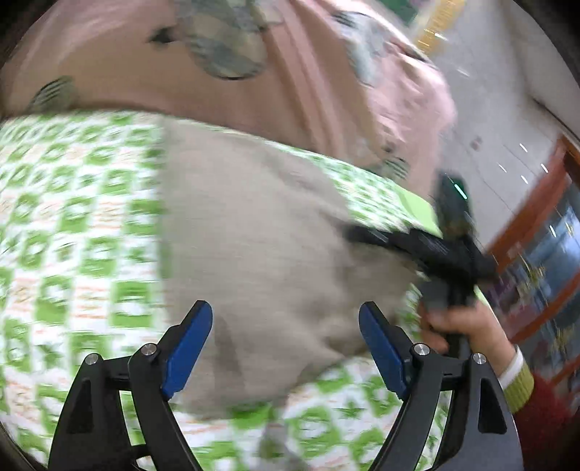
From the camera, how far is the surface at x=101, y=267? Reply in plain English.
About 14.6 centimeters.

Quick one: depth of the surface at x=418, y=155? Reply in plain English.
Close to 56.1 centimeters.

What's the depth to the surface at x=142, y=301? Reply in plain English.
Roughly 15.1 centimeters from the viewpoint.

Need depth of the surface at x=163, y=308 from the camera. Reply in plain English.
15.6 centimeters from the camera.

Depth check: which is nearer the camera, the surface at x=373, y=172 or the surface at x=356, y=63? Reply in plain English.
I'd say the surface at x=356, y=63.

